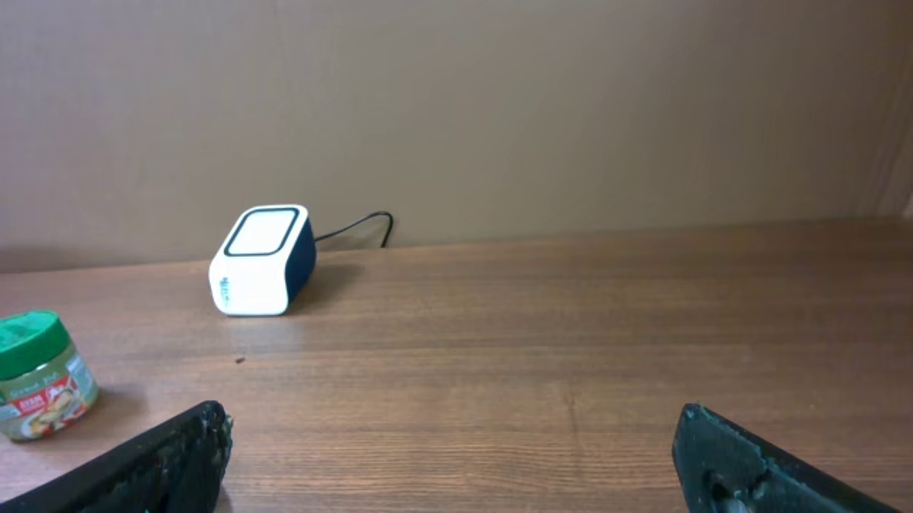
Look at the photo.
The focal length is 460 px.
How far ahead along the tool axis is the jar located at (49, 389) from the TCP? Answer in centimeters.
The jar located at (49, 389) is 20.7 centimeters ahead.
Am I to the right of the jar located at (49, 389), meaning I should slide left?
Yes
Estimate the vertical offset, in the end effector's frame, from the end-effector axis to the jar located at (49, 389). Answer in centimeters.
Move 17.2 centimeters down.
